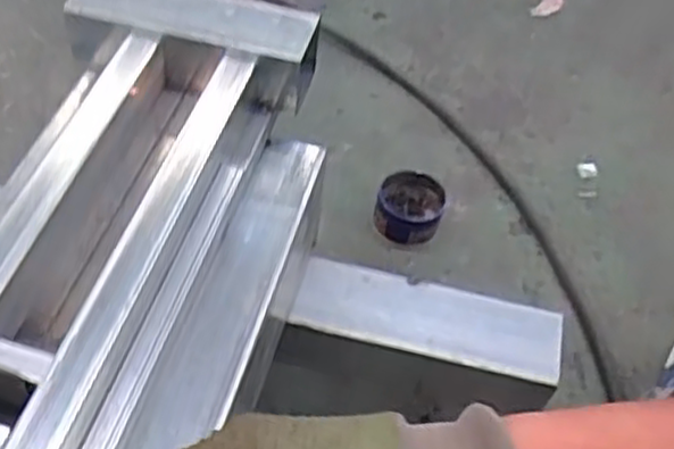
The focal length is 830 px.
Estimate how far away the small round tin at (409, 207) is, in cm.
99.9
